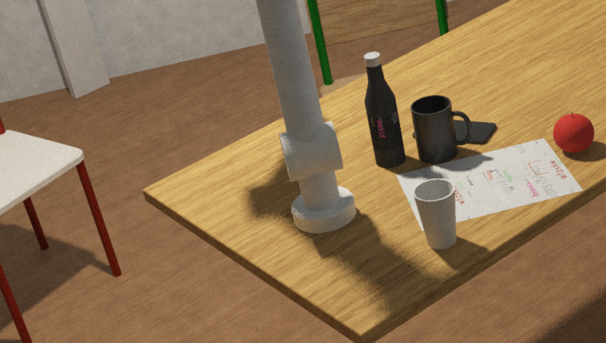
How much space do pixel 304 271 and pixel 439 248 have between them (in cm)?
23.7

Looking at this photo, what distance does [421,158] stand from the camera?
2190 mm

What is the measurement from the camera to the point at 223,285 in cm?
346.4

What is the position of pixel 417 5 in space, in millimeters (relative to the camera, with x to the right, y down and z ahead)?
(347, -503, 3387)

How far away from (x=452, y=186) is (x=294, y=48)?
358mm

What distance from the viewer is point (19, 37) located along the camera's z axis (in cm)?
491.3

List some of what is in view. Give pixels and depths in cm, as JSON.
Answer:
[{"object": "cup", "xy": [437, 211], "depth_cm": 187.7}, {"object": "mug", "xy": [436, 128], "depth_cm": 213.4}]

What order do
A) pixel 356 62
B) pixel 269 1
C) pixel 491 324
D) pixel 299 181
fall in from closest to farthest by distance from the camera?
pixel 269 1 < pixel 299 181 < pixel 491 324 < pixel 356 62

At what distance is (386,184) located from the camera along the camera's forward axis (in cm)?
214.4

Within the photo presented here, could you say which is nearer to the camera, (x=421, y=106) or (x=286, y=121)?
(x=286, y=121)

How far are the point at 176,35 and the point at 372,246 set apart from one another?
3.18 m

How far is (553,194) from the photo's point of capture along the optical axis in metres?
2.00

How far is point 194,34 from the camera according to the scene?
196.51 inches

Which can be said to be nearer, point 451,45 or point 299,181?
point 299,181

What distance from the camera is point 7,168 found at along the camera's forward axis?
3.41 meters

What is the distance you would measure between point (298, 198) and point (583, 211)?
1.59 meters

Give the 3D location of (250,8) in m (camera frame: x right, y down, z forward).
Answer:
(-0.233, -0.720, 4.961)

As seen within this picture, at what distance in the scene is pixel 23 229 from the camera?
401.5 centimetres
